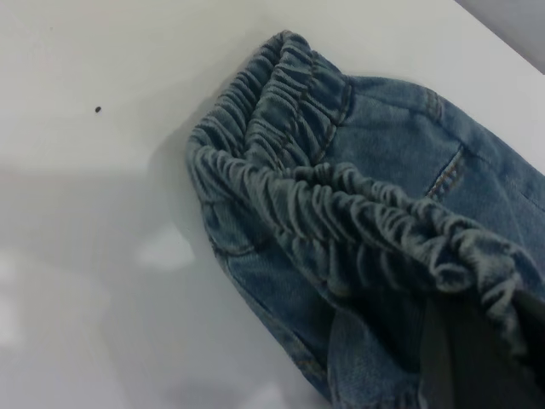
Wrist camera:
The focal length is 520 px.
For this photo, is the spot at pixel (445, 309) or the spot at pixel (400, 70) closer to the camera?

the spot at pixel (445, 309)

Give the depth of the spot at pixel (83, 319) relative to the camera. Answer in inches.

8.5 inches

Which has the larger distance to the camera, the spot at pixel (488, 54) or the spot at pixel (177, 250)?

the spot at pixel (488, 54)

The spot at pixel (421, 54) — depth (inches)?

13.0 inches

Quick one: depth of the spot at pixel (135, 215) (inches)?

9.3 inches

